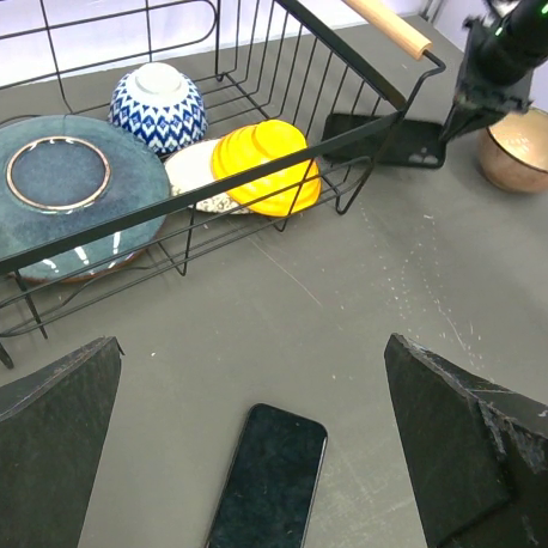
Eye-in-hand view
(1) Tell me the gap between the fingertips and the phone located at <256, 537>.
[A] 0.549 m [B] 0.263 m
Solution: [B] 0.263 m
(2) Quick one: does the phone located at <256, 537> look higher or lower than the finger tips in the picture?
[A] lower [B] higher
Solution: [A] lower
